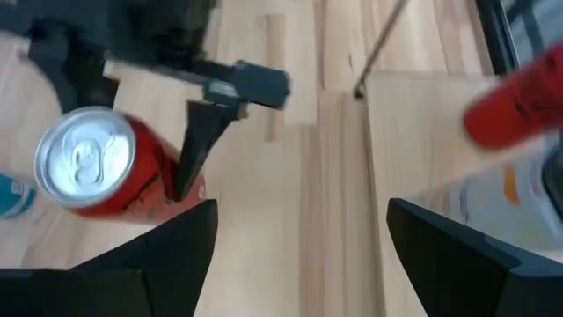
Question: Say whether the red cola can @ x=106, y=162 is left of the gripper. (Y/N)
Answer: Y

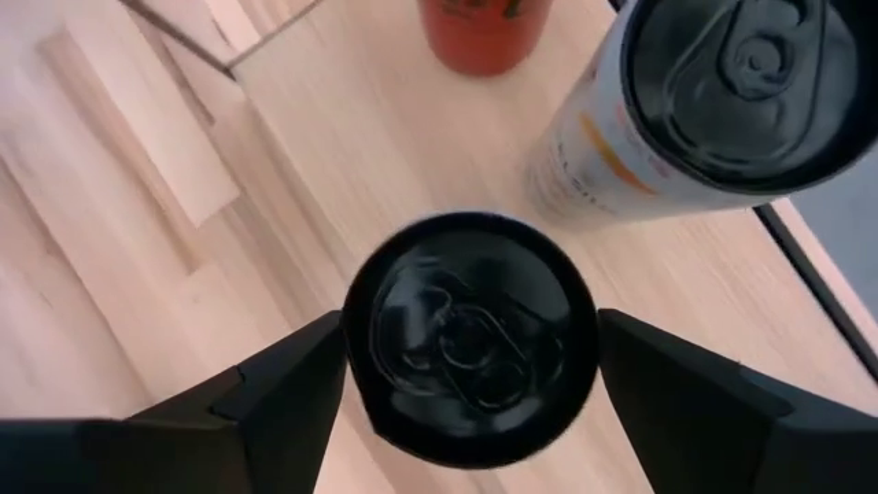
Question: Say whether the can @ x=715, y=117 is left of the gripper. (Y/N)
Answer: N

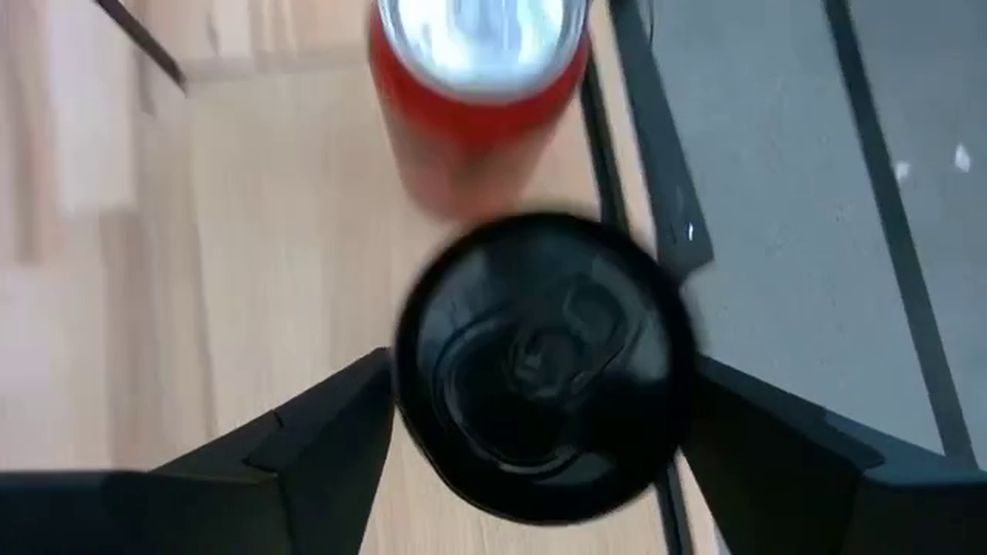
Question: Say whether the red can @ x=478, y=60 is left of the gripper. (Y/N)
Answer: Y

